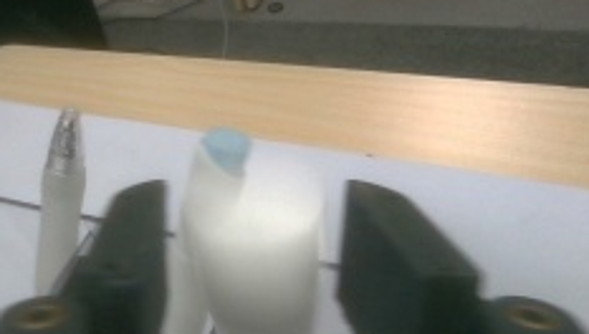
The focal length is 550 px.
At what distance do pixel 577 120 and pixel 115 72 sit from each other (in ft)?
1.046

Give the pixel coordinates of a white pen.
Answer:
[59, 198]

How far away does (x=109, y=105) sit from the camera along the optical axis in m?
0.400

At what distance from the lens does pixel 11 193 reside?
1.029 feet

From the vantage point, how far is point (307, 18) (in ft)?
5.619

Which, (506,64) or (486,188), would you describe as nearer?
(486,188)

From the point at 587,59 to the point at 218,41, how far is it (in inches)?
37.79

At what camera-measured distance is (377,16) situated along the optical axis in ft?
5.460

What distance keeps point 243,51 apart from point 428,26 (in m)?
0.513

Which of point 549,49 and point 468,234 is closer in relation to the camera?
point 468,234

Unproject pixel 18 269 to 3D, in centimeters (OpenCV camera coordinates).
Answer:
(-14.6, 5.4, 27.1)

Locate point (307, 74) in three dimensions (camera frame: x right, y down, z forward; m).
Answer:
(0.007, -0.064, 0.392)

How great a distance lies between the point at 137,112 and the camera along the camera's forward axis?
388 mm

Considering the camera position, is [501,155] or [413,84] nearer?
[501,155]

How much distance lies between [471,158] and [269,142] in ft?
0.359

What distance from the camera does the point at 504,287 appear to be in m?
0.235

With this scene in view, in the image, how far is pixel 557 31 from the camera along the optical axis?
4.917 feet

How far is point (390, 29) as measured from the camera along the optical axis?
1.614 metres
